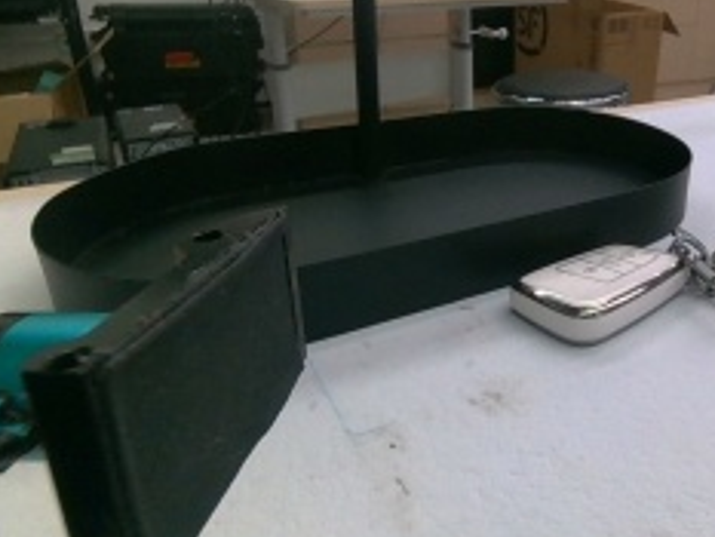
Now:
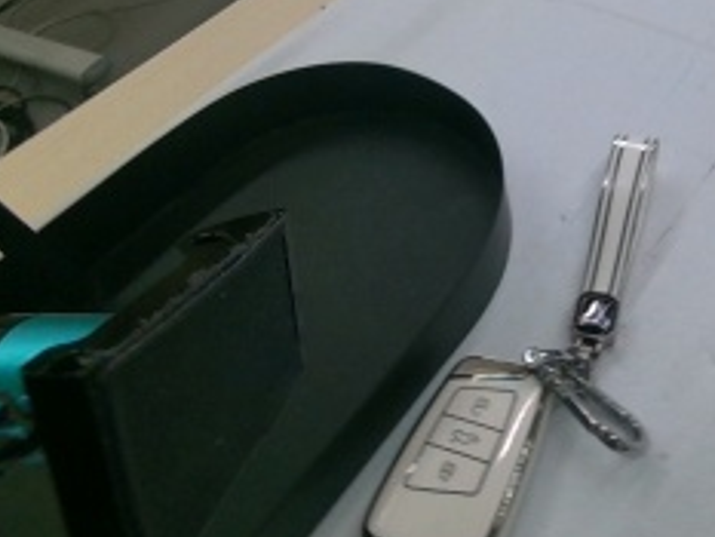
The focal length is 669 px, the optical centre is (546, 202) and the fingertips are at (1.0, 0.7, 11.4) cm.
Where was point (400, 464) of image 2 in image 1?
[555, 262]
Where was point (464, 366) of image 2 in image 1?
[622, 243]
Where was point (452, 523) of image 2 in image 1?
[584, 289]
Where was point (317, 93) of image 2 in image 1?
[560, 136]
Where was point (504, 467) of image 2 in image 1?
[636, 279]
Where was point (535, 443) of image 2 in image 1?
[664, 283]
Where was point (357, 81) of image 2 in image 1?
[592, 128]
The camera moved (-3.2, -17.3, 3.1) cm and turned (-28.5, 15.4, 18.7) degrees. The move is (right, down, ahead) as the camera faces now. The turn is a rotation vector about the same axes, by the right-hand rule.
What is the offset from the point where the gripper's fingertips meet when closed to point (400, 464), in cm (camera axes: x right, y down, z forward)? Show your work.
In image 1: (555, 262)
Lens distortion: small
With the camera's turn undone = (555, 262) rotated by (28.5, -15.4, -18.7) degrees = (325, -61)
Shift in y = -61 - 464 = -525 px
Pixels from centre = -61 - 202 = -263 px
Depth = (focal length · move down - pixels from centre · move ahead) / shift = (669 · (-17.3) - (-263) · 3.1) / (-525) = (-11573.7 - (-815.3)) / (-525) = -10758.4 / (-525) = 20.5 cm
Right of the camera = (x - centre x) · depth / focal length = (400 - 546) · 20.5 / 669 = -4.5 cm
Down from the camera = (y - centre y) · depth / focal length = (464 - 202) · 20.5 / 669 = 8.0 cm
From the fingertips = (right, down, depth) - fingertips = (-4.5, 8.0, 20.5) - (1.0, 0.7, 11.4) = (-5.5, 7.3, 9.1) cm
Would closing now pinch that exact spot? no
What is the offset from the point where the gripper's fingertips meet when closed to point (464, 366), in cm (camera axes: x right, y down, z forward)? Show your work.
In image 1: (622, 243)
Lens distortion: small
With the camera's turn undone = (622, 243) rotated by (28.5, -15.4, -18.7) degrees = (389, -105)
Shift in y = -105 - 366 = -471 px
Pixels from centre = -105 - 202 = -307 px
Depth = (focal length · move down - pixels from centre · move ahead) / shift = (669 · (-17.3) - (-307) · 3.1) / (-471) = (-11573.7 - (-951.7)) / (-471) = -10622 / (-471) = 22.6 cm
Right of the camera = (x - centre x) · depth / focal length = (464 - 546) · 22.6 / 669 = -2.8 cm
Down from the camera = (y - centre y) · depth / focal length = (366 - 202) · 22.6 / 669 = 5.5 cm
From the fingertips = (right, down, depth) - fingertips = (-2.8, 5.5, 22.6) - (1.0, 0.7, 11.4) = (-3.8, 4.8, 11.2) cm
Would closing now pinch that exact spot? no
